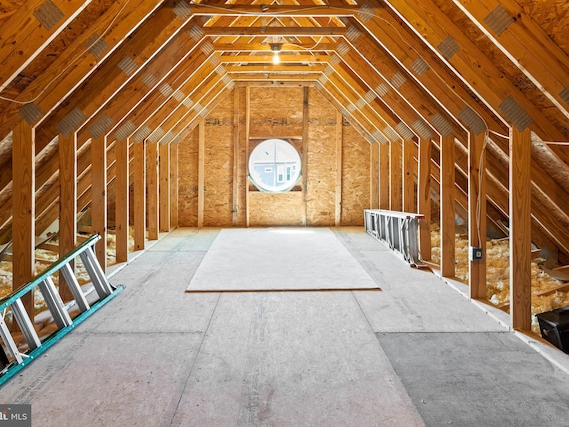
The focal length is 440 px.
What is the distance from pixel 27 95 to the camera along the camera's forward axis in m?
2.73

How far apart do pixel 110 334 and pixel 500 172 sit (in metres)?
3.78

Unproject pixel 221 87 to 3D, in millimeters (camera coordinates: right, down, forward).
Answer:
(-1025, -2049, 7154)

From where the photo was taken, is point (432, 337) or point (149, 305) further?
point (149, 305)

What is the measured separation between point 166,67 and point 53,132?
1206mm

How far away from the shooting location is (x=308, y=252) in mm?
5549

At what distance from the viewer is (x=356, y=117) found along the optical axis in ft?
23.8

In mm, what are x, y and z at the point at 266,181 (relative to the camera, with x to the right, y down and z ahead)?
(-538, -956, 13146)

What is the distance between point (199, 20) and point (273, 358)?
331 centimetres

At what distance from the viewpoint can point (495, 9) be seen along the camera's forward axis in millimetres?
2258

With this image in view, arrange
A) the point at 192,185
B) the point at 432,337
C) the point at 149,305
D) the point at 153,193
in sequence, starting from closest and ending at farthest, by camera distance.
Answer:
the point at 432,337, the point at 149,305, the point at 153,193, the point at 192,185

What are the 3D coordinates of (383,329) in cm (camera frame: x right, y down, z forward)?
(62, 73, 278)

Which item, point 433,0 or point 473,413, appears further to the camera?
point 433,0

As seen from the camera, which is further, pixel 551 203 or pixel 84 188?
pixel 84 188

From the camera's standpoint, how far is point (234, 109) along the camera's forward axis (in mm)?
8393

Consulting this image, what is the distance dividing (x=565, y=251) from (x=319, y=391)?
12.9 feet

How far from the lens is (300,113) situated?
8478 millimetres

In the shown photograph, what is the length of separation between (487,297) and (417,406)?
7.34 feet

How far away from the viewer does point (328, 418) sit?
1739 mm

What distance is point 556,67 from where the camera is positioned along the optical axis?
2.16 meters

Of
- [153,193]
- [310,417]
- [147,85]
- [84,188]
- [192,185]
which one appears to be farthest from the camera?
[192,185]

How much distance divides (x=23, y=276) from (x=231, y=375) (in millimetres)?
1750

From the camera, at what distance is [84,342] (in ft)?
8.47
